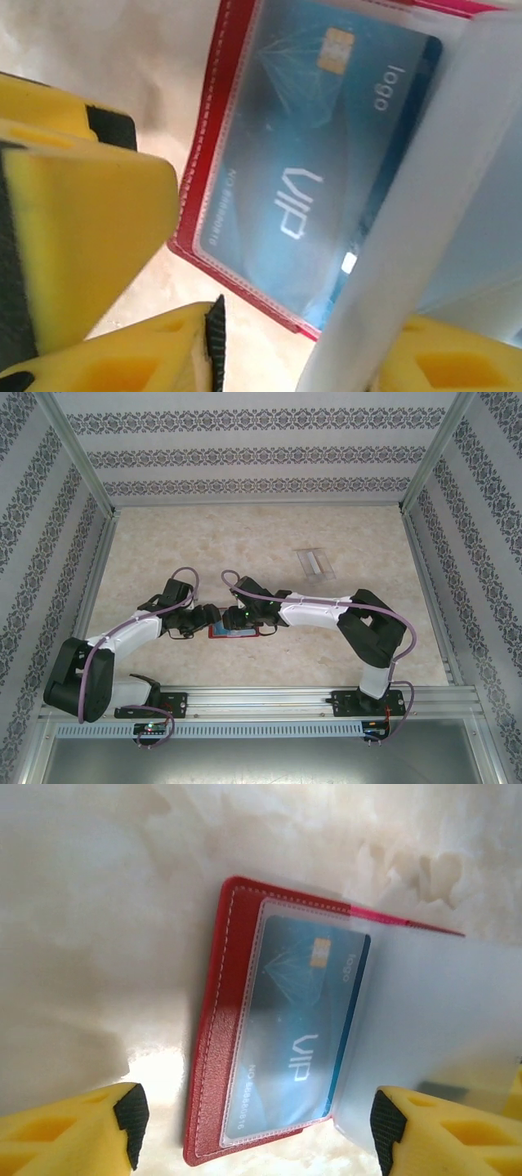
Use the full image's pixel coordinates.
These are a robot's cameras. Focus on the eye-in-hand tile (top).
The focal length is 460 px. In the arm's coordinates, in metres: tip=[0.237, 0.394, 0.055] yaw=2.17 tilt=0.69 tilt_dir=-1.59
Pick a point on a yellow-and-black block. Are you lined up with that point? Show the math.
Yellow-and-black block: pixel (29, 228)
Spot straight below the gripper: (355, 278)
Gap right in the image ≈ -0.016 m
Gap up in the image ≈ 0.027 m
Image right, in the arm's axes = (cos(yaw), sin(yaw)) = (cos(2.17), sin(2.17)) = (-0.564, 0.826)
Image up, in the arm's axes = (-sin(yaw), cos(yaw)) = (-0.826, -0.564)
Move = gap right × image right + gap up × image up = -0.016 × (-0.564, 0.826) + 0.027 × (-0.826, -0.564) = (-0.013, -0.028) m
Goal = tip + move = (0.237, 0.394) + (-0.013, -0.028) = (0.224, 0.366) m
Distance to move = √((-0.013)² + (-0.028)²) = 0.031 m
Lined up (within 0.02 m)? 0.031 ≥ 0.02, so no
